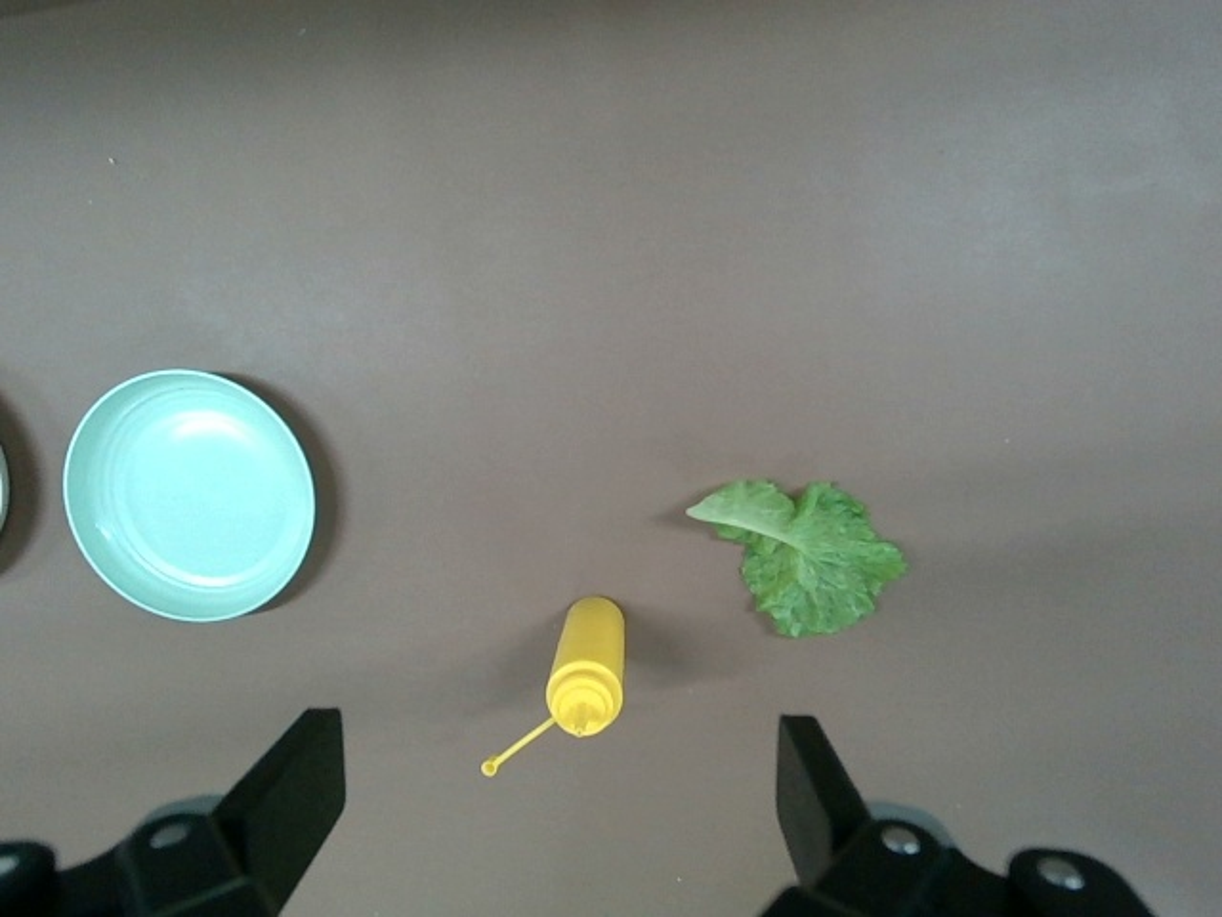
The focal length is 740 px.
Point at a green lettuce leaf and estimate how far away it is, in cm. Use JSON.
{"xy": [816, 564], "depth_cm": 56.1}
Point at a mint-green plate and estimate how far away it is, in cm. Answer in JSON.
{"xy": [188, 486], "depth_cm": 58.5}
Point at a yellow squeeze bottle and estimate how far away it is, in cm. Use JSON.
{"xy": [587, 669], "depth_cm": 45.4}
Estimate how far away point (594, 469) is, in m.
0.577
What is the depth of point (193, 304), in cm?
57.1
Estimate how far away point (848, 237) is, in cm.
54.4
